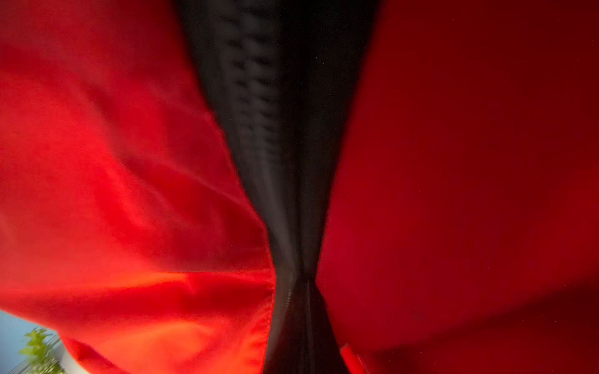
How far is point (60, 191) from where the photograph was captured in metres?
0.071

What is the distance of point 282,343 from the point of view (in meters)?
0.061

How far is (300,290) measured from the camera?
0.082 m

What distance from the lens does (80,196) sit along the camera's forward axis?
0.073 metres

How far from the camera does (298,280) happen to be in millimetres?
87

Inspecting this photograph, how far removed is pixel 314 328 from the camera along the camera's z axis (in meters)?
0.066
